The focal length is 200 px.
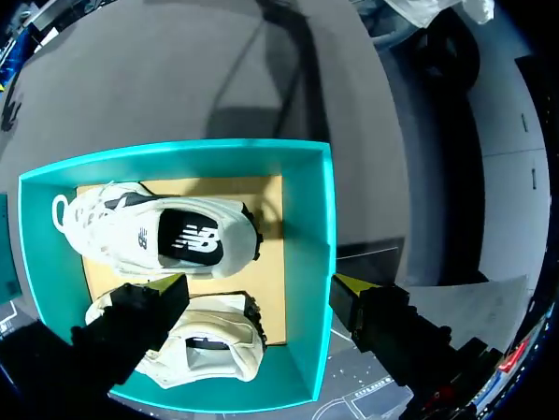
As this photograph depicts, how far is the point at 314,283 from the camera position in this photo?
0.180 m

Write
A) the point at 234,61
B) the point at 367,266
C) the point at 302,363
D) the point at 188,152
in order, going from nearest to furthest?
1. the point at 188,152
2. the point at 302,363
3. the point at 234,61
4. the point at 367,266

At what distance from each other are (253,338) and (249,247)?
11.5 centimetres

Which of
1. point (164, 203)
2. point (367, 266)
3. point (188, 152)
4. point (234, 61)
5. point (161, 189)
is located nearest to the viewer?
point (188, 152)

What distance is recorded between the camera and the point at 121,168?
0.487 ft

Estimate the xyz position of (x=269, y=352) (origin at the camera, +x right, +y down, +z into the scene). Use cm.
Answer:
(-1.3, 23.5, 26.6)

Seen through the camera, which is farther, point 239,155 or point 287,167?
point 287,167

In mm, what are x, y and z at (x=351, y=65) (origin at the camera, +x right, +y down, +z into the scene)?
(160, -306, 320)

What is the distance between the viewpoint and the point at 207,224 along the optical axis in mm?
215

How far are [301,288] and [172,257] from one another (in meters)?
0.155

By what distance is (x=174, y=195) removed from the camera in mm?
248

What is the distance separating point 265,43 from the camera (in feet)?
0.904

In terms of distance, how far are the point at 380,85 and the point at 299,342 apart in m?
0.514

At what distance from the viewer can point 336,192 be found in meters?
0.311

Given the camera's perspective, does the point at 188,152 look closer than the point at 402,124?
Yes

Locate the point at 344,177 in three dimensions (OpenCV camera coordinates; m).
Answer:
(0.108, -0.054, 0.314)

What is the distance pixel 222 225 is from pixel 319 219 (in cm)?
8.1

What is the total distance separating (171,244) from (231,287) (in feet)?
0.367

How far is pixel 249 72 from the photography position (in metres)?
0.271

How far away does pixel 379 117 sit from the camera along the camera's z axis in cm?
33.5

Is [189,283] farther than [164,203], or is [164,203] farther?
[189,283]

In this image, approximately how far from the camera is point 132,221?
150 millimetres

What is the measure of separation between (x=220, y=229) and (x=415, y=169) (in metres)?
0.427
